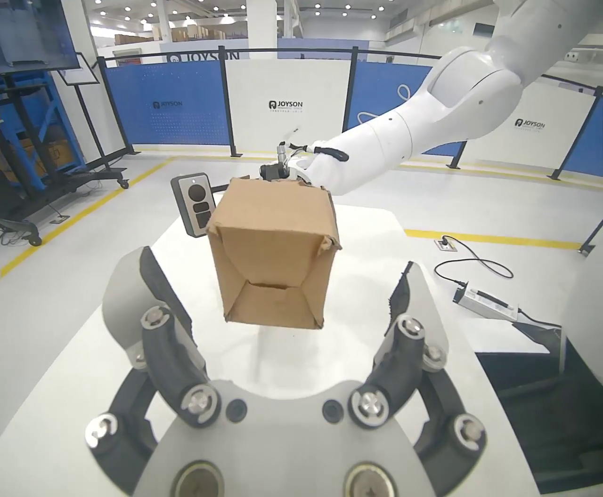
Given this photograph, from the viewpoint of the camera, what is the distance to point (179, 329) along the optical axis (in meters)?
0.077

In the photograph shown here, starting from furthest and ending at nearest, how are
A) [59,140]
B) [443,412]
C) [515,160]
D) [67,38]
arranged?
[515,160] > [59,140] > [67,38] > [443,412]

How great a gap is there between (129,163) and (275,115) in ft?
6.380

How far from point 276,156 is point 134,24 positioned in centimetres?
388.9

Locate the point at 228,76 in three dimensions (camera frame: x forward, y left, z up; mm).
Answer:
(2422, 665, 1960)

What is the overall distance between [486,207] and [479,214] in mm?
207

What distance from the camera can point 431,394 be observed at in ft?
0.230

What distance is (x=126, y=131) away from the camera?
2.942 m

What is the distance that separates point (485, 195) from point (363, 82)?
1709mm

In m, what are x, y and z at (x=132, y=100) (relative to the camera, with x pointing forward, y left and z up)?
(2.669, 1.942, 1.909)

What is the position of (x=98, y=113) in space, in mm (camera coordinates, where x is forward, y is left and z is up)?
(2520, 2272, 1665)

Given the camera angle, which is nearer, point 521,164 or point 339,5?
point 521,164

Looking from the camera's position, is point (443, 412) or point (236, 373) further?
point (236, 373)

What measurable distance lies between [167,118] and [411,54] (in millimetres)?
2896

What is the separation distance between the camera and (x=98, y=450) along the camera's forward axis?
53 millimetres

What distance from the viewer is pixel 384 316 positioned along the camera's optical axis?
1.219 feet

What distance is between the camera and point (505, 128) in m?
2.408

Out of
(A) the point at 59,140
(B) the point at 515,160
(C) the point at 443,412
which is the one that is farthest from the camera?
(B) the point at 515,160

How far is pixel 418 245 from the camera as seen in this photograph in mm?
1532

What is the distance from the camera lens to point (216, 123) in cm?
275.2

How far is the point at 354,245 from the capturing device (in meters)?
0.519

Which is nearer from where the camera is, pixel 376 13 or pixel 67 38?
pixel 67 38

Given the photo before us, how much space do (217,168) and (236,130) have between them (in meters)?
0.590
